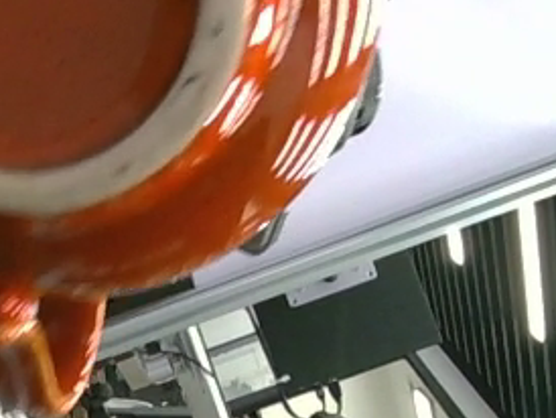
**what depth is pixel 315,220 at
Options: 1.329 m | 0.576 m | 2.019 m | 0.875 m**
0.875 m

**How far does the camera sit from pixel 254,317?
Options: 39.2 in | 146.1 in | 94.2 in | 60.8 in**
39.2 in

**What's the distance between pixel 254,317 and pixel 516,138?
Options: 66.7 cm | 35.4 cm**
35.4 cm

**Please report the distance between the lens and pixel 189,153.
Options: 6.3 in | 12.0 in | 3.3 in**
3.3 in

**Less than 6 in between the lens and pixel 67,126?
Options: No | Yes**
Yes

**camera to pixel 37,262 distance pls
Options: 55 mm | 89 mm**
89 mm

